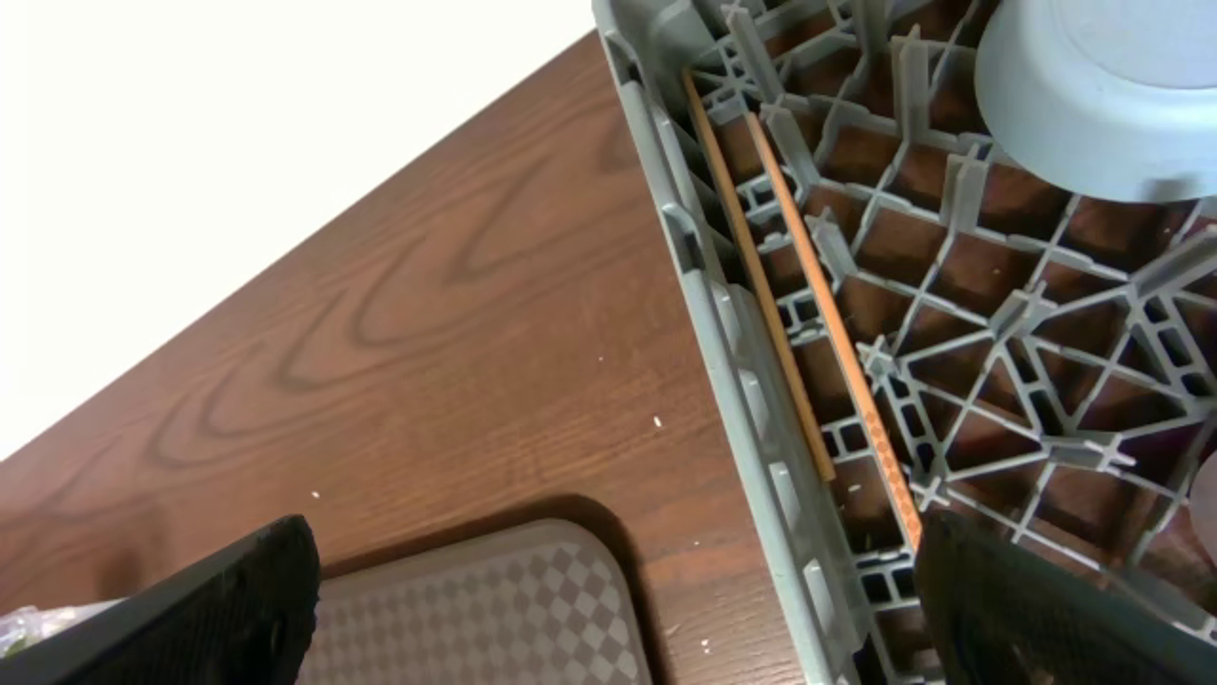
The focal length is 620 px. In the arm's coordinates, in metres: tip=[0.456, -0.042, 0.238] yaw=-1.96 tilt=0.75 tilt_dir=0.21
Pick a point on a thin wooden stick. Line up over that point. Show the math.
Thin wooden stick: pixel (812, 436)
Going straight down, the gripper lands at: (817, 490)
Gap right in the image ≈ -0.005 m
Gap up in the image ≈ 0.024 m
Image right, in the arm's axes = (cos(yaw), sin(yaw)) = (cos(-1.96), sin(-1.96)) = (-0.379, -0.925)
Image up, in the arm's axes = (-sin(yaw), cos(yaw)) = (0.925, -0.379)
Move = gap right * image right + gap up * image up = -0.005 * (-0.379, -0.925) + 0.024 * (0.925, -0.379) = (0.024, -0.004) m
Goal = tip + move = (0.456, -0.042) + (0.024, -0.004) = (0.480, -0.046) m
Length of the move = sqrt(0.024^2 + (-0.004)^2) = 0.024 m
Lined up before moving (within 0.02 m)? 0.024 >= 0.02, so no
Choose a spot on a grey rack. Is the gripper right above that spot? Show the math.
Grey rack: pixel (1079, 316)
Going straight down, the gripper lands at: (817, 490)
Gap right in the image ≈ 0.106 m
Gap up in the image ≈ 0.074 m
Image right, in the arm's axes = (cos(yaw), sin(yaw)) = (cos(-1.96), sin(-1.96)) = (-0.379, -0.925)
Image up, in the arm's axes = (-sin(yaw), cos(yaw)) = (0.925, -0.379)
Move = gap right * image right + gap up * image up = 0.106 * (-0.379, -0.925) + 0.074 * (0.925, -0.379) = (0.028, -0.126) m
Goal = tip + move = (0.456, -0.042) + (0.028, -0.126) = (0.484, -0.168) m
Length of the move = sqrt(0.028^2 + (-0.126)^2) = 0.129 m
Lined up (within 0.02 m)? 0.129 >= 0.02, so no
